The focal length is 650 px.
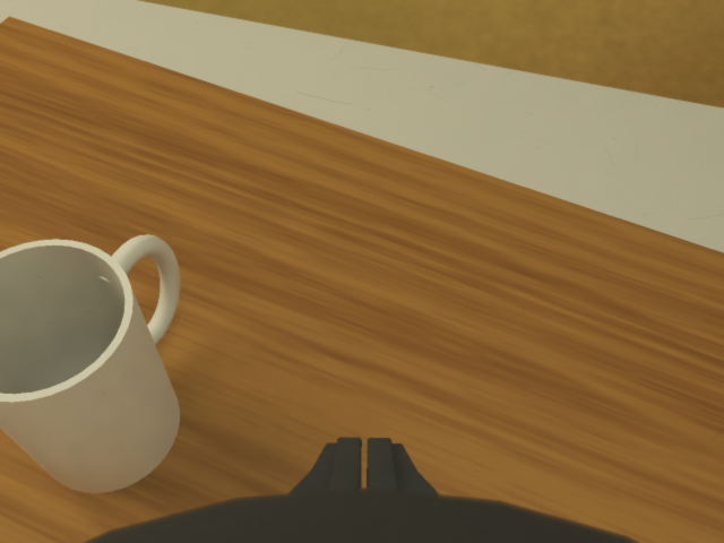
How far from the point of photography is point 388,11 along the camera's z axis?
6.565 ft

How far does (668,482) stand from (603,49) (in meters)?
1.896

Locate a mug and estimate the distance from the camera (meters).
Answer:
[66, 335], 0.318 meters

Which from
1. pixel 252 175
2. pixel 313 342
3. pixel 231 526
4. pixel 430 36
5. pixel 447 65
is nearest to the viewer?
pixel 231 526

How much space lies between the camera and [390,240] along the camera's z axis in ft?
1.375

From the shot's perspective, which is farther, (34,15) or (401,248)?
(34,15)

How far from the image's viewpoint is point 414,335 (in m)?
0.380

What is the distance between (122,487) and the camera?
31.9cm

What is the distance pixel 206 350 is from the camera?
36.6cm

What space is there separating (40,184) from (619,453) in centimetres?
39.0

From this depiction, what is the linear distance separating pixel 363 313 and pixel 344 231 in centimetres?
6.3

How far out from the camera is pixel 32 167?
433 millimetres

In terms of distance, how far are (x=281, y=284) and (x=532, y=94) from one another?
265mm

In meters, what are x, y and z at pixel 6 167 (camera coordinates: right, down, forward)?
(-0.237, -0.069, 0.432)

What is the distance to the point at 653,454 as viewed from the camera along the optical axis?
1.144ft

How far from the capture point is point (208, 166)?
445 millimetres

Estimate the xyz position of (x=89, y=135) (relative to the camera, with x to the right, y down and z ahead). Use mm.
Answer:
(-191, -96, 454)

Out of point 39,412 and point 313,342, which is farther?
point 313,342
